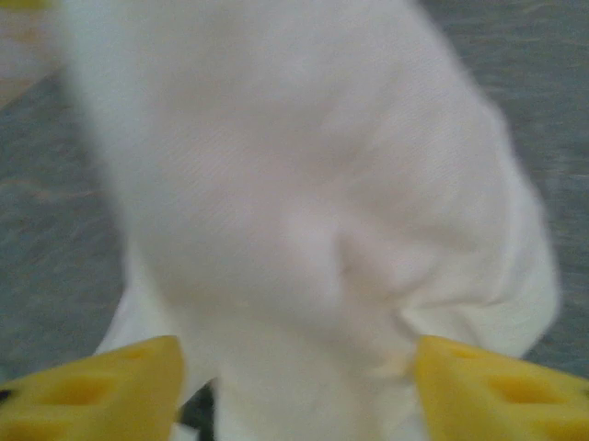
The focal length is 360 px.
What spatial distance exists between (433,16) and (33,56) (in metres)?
0.576

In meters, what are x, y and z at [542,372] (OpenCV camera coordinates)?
(0.048, 0.030, 0.070)

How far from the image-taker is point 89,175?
375 mm

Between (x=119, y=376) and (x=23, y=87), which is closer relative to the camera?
(x=119, y=376)

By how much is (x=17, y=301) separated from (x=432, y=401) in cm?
35.5

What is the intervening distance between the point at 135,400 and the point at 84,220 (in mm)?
329

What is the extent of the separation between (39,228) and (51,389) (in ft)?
1.144

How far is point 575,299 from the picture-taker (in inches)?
9.71

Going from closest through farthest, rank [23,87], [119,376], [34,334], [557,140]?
[119,376] < [34,334] < [557,140] < [23,87]

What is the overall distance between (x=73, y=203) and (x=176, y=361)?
338mm

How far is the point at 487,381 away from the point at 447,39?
44.3 cm

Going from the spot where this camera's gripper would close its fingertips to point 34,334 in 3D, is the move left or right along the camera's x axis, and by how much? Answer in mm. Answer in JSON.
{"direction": "left", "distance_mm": 214}

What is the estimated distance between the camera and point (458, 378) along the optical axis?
6.9cm

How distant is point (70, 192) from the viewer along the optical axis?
36.5cm

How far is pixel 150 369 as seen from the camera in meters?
0.073

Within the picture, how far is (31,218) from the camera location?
35.4cm

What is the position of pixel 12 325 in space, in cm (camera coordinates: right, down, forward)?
(-23.7, 9.0, 29.5)

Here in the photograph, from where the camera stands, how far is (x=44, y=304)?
0.990ft

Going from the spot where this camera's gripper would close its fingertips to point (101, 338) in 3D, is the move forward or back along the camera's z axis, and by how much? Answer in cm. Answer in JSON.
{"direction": "forward", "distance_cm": 18.5}

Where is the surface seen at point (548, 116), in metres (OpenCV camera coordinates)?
(0.236, -0.096, 0.336)

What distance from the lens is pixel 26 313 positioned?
0.299 meters

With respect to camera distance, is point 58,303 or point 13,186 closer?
point 58,303

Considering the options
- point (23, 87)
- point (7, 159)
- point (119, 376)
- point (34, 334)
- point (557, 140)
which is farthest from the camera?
point (23, 87)

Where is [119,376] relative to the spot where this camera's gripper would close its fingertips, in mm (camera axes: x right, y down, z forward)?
(-35, -4, -24)

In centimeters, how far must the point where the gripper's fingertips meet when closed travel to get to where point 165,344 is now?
3.3

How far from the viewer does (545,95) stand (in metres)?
0.351

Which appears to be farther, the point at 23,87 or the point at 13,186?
the point at 23,87
